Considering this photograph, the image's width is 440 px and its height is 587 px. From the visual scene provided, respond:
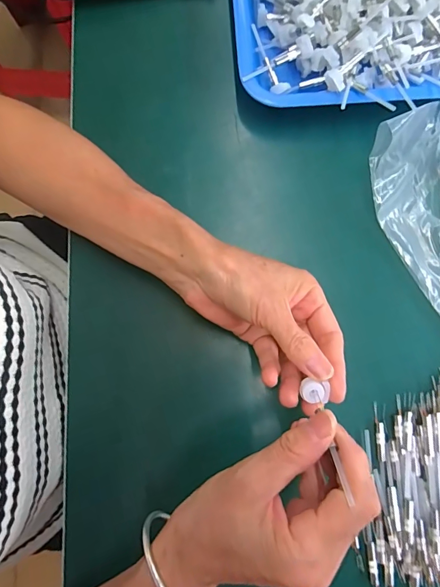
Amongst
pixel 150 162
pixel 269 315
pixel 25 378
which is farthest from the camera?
pixel 150 162

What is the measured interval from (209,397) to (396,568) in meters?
0.18

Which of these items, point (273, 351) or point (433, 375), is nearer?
point (273, 351)

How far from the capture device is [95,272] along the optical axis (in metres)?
0.34

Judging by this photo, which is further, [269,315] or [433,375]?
[433,375]

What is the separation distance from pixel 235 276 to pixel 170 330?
0.315 ft

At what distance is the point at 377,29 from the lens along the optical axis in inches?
12.90

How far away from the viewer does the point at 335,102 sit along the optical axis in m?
0.34

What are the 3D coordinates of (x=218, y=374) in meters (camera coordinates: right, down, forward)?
(0.000, 0.065, 0.329)

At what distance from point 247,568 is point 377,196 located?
27.8 cm

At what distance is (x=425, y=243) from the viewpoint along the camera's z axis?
1.112ft

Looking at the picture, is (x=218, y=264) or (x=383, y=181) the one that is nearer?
(x=218, y=264)

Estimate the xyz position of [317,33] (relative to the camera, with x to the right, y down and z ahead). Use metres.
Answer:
(0.087, -0.230, 0.344)

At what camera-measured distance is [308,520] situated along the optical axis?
0.647 feet

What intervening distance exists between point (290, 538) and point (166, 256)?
183 mm

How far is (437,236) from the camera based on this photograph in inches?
13.19

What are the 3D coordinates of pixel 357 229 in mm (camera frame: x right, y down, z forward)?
(119, -56, 338)

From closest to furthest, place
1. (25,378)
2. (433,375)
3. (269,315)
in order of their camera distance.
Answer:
(269,315), (25,378), (433,375)

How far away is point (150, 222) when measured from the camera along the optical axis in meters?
0.29

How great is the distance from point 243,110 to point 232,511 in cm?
31.4

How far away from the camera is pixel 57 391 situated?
0.34 metres

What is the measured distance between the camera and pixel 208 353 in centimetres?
33.1

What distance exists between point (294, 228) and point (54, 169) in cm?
19.7
